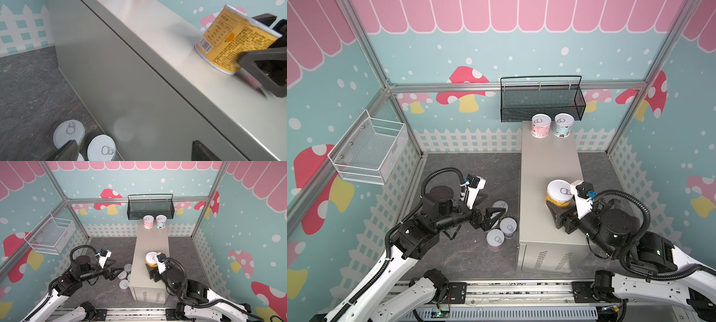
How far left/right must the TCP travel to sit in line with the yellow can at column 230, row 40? Right: 0.125 metres.
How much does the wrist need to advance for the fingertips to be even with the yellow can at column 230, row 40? 0.089 metres.
